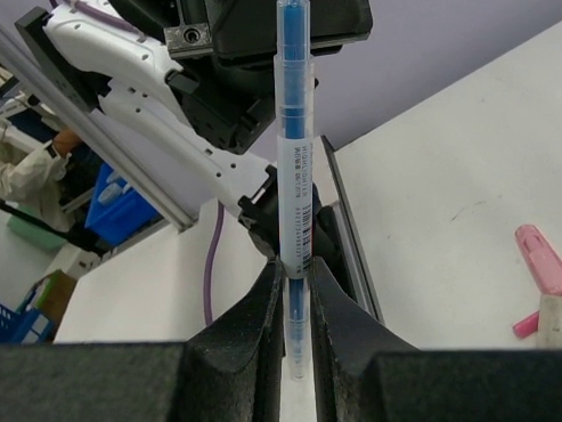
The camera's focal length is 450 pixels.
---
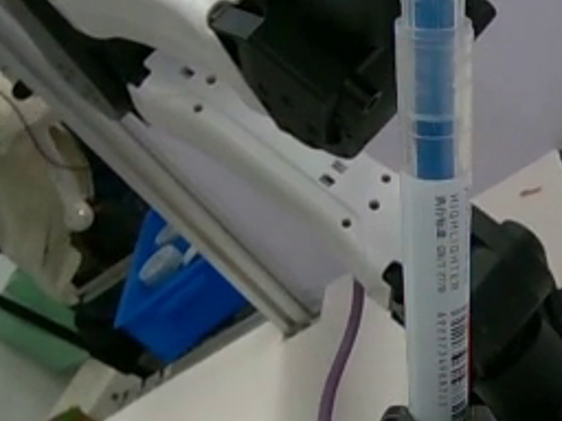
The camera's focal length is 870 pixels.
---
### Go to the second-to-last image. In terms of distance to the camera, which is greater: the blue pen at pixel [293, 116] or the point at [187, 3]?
point at [187, 3]

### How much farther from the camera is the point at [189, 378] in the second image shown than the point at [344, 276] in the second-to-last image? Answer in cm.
42.2

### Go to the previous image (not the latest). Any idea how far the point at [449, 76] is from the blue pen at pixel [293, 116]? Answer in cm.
70.6

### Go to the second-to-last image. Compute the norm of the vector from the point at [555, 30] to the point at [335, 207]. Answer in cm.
41.5

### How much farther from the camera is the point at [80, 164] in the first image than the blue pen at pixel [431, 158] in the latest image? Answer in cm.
138.3

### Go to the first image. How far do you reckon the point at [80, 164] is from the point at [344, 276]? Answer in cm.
123.7

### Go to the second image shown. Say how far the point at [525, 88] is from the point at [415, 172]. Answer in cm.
64.2

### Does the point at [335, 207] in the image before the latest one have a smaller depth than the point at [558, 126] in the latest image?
yes

